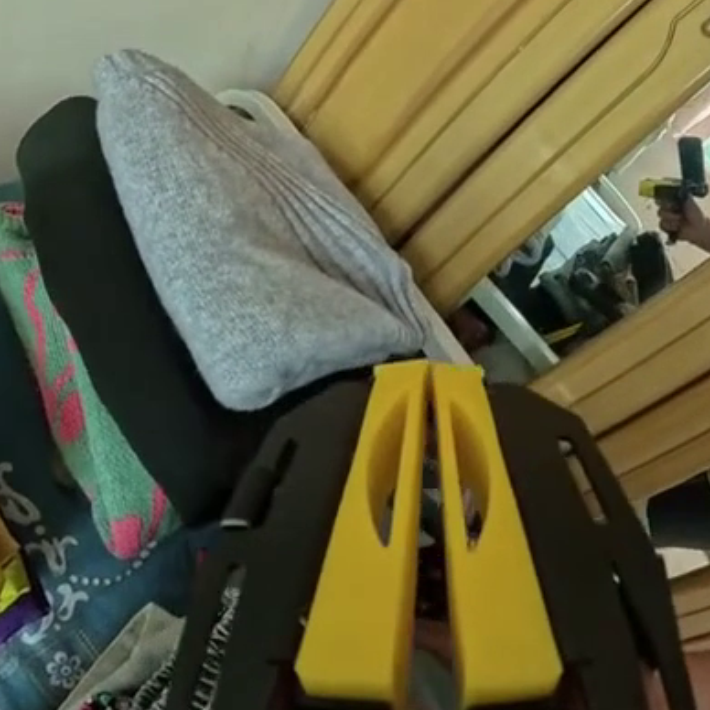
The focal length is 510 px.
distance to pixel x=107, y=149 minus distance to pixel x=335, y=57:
-17 cm
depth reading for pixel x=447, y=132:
47 cm
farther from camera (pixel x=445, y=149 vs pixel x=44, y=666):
pixel x=445, y=149
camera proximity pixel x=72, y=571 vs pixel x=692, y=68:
pixel x=692, y=68
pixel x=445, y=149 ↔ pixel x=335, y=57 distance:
16 cm
